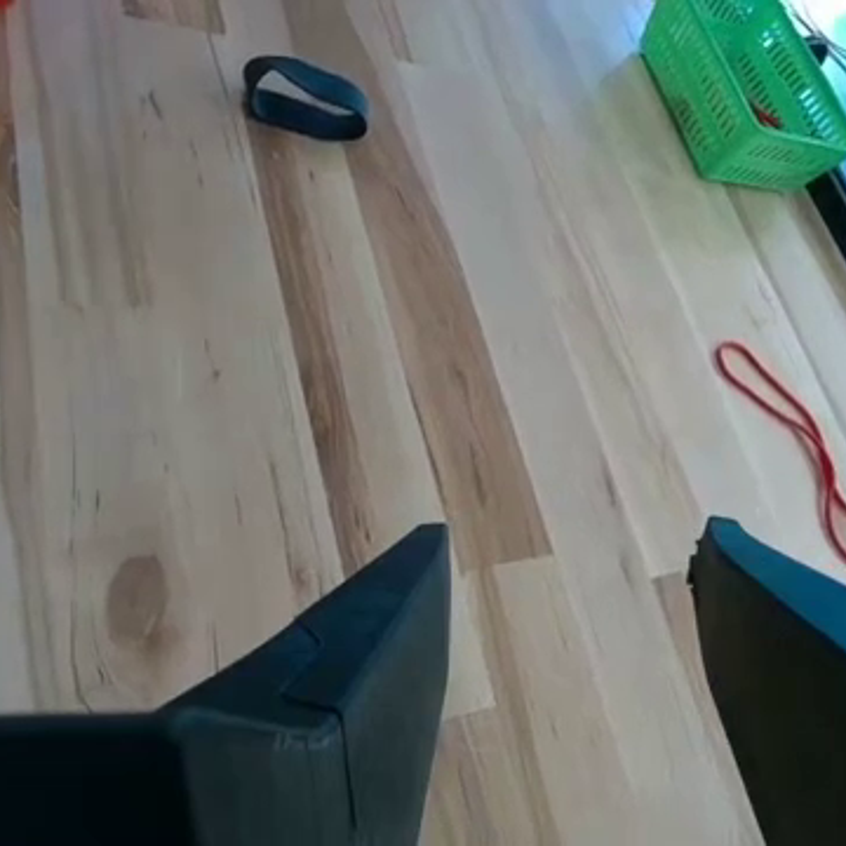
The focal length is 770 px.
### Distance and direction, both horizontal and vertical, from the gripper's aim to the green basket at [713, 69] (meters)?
Move 0.115 m right and 0.097 m up to align with the green basket at [713, 69].

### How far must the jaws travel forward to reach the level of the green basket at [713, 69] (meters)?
0.424 m or so.

